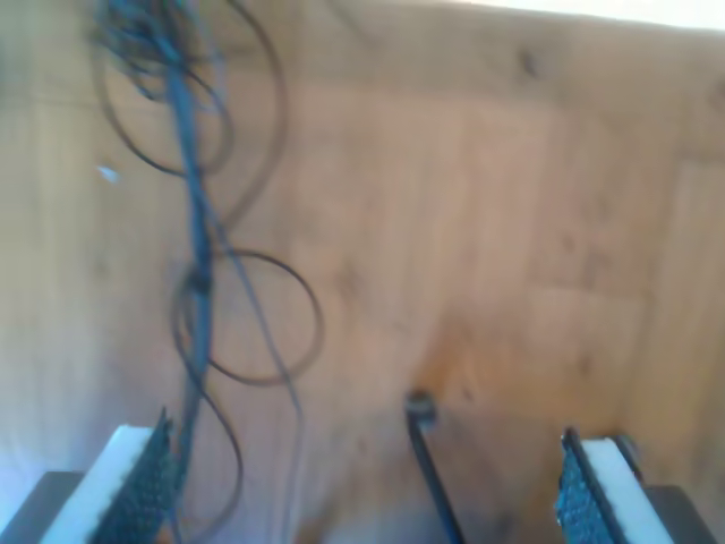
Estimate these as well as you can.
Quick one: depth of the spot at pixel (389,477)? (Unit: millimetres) 386
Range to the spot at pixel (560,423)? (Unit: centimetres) 37.6
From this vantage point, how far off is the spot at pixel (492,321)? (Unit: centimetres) 35.8
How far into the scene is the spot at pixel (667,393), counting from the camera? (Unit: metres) 0.372
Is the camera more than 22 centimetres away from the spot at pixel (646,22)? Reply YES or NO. YES
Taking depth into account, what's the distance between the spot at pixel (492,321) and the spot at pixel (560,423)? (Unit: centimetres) 7.1
